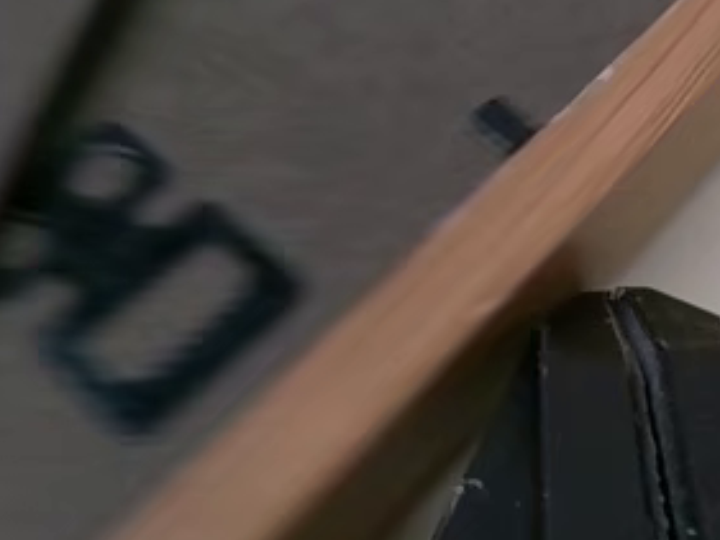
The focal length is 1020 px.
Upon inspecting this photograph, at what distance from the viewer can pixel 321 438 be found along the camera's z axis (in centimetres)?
8.2

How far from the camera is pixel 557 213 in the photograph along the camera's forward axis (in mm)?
90

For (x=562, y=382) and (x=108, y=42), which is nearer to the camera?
(x=562, y=382)

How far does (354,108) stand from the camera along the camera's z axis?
0.105 m

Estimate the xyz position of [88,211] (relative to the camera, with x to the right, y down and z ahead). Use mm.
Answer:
(-26, -6, 104)

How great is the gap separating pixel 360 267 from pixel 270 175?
0.015m

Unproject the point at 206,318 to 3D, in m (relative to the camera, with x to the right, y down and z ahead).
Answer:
(-0.014, 0.004, 0.095)

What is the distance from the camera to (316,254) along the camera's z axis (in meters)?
0.096

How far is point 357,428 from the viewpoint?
0.268 feet

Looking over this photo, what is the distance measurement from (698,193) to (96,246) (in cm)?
7.0

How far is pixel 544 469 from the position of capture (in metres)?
0.066

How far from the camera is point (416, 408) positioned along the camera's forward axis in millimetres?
85

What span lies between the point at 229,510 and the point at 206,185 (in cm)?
3.6

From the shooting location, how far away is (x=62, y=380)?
95mm

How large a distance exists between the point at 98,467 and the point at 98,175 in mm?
31

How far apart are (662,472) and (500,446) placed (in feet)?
0.041

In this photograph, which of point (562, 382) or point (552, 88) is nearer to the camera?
point (562, 382)

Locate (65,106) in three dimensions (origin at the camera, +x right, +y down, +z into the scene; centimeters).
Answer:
(-3.1, -1.7, 11.2)

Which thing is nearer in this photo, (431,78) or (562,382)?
(562,382)

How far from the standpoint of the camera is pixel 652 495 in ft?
0.207

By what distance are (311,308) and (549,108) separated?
0.031 m
